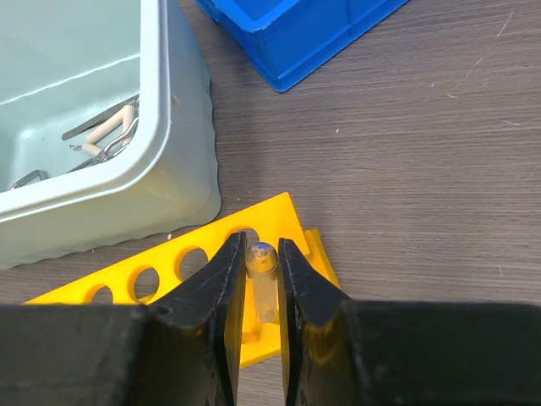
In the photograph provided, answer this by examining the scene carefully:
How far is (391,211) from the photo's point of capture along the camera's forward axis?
11.02 inches

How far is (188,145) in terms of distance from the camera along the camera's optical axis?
0.774 feet

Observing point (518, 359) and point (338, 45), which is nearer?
point (518, 359)

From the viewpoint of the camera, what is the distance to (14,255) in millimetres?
300

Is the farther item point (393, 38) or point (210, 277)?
point (393, 38)

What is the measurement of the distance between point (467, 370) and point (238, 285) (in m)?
0.08

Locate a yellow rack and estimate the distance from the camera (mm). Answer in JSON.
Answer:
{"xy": [161, 271], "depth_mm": 213}

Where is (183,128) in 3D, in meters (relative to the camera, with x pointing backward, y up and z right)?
(-0.229, 0.046, -0.054)

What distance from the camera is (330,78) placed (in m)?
0.34

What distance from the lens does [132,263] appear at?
220 millimetres

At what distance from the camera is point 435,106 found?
29.9 cm

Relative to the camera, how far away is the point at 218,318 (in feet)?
0.23

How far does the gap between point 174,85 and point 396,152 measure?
0.18 metres

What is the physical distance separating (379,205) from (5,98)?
15.51 inches

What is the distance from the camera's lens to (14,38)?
0.32 metres

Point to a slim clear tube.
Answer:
(262,279)

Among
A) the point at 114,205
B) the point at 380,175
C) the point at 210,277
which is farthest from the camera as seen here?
the point at 380,175

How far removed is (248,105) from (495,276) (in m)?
0.25

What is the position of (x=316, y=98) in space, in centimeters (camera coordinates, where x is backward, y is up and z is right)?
(-33.2, 9.5, 4.2)
